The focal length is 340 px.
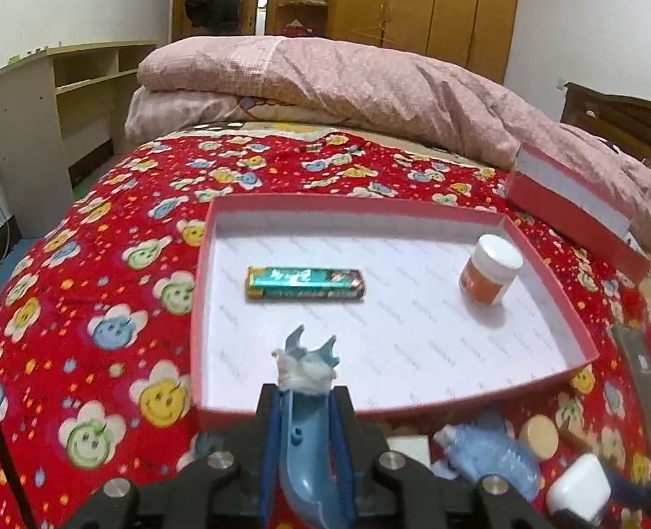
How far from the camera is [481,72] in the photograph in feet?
8.321

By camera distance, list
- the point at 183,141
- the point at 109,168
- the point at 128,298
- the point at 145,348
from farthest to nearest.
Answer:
the point at 109,168
the point at 183,141
the point at 128,298
the point at 145,348

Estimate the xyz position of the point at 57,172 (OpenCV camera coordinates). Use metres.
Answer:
(-0.966, -0.381, 0.927)

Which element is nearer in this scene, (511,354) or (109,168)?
(511,354)

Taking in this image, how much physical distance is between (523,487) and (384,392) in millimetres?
103

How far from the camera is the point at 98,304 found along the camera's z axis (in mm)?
192

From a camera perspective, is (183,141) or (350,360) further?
(183,141)

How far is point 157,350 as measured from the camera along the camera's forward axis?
178 mm

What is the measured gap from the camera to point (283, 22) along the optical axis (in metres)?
2.601

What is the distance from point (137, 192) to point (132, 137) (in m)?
0.473

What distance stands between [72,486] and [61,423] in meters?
0.038

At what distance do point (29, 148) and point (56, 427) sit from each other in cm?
130.0

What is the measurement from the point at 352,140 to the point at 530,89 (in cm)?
272.0

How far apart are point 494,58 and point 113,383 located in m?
3.474

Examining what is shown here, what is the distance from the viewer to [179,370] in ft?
0.569

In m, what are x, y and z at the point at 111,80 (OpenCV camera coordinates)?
(-1.178, -1.111, 1.456)

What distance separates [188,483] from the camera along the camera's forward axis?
0.201 ft

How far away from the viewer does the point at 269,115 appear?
68.4 cm

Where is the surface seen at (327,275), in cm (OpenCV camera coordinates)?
(0.1, 0.7, 23.0)

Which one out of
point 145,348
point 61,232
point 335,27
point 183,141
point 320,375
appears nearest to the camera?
point 320,375

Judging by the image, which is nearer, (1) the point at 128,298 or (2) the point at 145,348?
(2) the point at 145,348

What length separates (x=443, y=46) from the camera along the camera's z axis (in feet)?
7.870

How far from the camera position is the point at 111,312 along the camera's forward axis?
0.190 m
